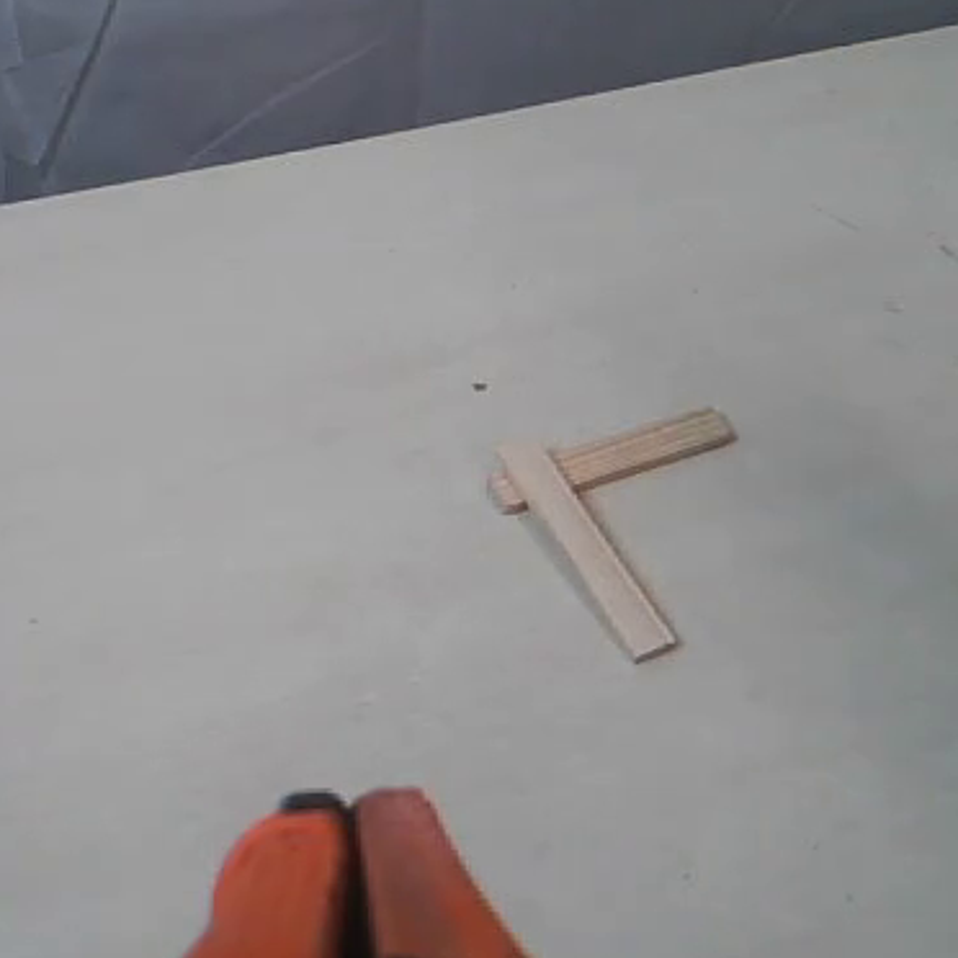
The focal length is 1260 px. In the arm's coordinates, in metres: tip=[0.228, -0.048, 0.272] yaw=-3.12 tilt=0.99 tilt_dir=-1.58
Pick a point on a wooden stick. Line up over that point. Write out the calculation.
Wooden stick: pixel (624, 603)
Where the gripper would land: below the image
Error right in the image ≈ 0.124 m
Error up in the image ≈ 0.230 m
Image right, in the arm's axes = (cos(yaw), sin(yaw)) = (cos(-3.12), sin(-3.12)) = (-1.000, -0.022)
Image up, in the arm's axes = (-sin(yaw), cos(yaw)) = (0.022, -1.000)
Move = error right × image right + error up × image up = 0.124 × (-1.000, -0.022) + 0.230 × (0.022, -1.000) = (-0.119, -0.233) m
Goal = tip + move = (0.228, -0.048) + (-0.119, -0.233) = (0.109, -0.281) m
Distance to move = √((-0.119)² + (-0.233)²) = 0.262 m
Lined up already (within 0.02 m)? 0.262 ≥ 0.02, so no
